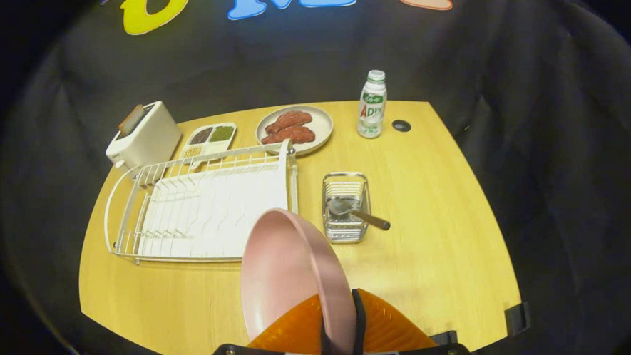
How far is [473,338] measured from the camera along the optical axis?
0.227m

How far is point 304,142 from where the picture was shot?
559mm

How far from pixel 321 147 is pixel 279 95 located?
0.920 ft

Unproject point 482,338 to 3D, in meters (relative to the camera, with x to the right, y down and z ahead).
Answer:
(0.275, 0.309, 0.221)

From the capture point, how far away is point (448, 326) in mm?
255

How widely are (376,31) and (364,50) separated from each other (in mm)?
80

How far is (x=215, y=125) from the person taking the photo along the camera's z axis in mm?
643

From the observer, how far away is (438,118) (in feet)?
1.997

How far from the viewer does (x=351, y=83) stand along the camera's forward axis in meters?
0.659

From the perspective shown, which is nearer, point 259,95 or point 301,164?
point 301,164

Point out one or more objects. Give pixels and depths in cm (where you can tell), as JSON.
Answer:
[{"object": "pink round plate", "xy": [288, 269], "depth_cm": 20.6}, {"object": "white wire dish rack", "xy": [195, 209]}, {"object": "pale wooden worktop", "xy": [438, 269], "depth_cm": 33.1}, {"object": "small clear square basket", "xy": [345, 217]}, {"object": "white boxy toaster", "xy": [142, 135]}, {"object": "green label", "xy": [372, 100], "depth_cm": 46.6}]

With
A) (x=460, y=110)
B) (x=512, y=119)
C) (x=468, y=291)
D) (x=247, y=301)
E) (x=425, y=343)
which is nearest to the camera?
(x=425, y=343)

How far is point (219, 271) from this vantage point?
14.46 inches

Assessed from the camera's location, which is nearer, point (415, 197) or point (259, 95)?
point (415, 197)

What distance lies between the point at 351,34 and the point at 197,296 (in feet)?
2.545

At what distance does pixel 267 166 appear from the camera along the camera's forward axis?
511 mm

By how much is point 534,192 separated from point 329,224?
63.2cm

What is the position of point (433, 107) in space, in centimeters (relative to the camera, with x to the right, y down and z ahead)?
(40.9, -30.0, 72.4)
